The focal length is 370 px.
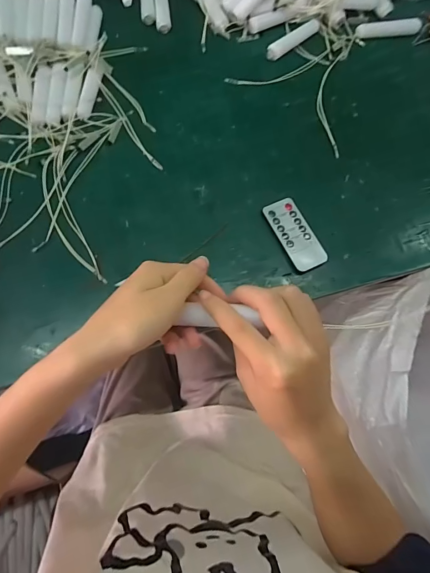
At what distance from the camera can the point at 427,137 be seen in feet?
1.591

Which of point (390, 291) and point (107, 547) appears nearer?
point (107, 547)

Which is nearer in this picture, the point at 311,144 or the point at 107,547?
the point at 107,547

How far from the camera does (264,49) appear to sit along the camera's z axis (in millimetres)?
479

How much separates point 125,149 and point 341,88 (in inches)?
11.95

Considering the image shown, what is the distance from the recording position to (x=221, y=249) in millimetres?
400

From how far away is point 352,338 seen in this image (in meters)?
0.478

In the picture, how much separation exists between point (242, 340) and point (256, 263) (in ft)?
0.506

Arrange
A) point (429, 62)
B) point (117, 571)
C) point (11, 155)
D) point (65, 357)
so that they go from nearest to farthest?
point (65, 357) → point (117, 571) → point (11, 155) → point (429, 62)

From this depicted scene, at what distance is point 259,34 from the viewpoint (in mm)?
494

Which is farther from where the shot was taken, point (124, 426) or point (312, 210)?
point (124, 426)

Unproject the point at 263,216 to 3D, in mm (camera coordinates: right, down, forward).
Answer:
(52, -83, 415)

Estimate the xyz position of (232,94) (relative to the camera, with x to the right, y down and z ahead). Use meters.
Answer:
(0.021, -0.253, 0.458)

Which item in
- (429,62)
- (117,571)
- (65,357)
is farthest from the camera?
(429,62)

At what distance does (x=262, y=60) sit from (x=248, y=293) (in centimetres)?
37.5

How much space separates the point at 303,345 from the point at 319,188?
0.245 m

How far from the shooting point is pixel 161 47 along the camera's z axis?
469 mm

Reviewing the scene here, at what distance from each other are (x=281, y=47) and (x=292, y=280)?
32.7 centimetres

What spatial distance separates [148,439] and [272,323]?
1.318 ft

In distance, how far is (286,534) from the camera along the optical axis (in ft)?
1.232

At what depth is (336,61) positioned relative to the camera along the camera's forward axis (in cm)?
49.8

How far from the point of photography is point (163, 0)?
0.476 m

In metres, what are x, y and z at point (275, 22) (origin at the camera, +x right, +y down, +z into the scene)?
(0.083, -0.375, 0.491)
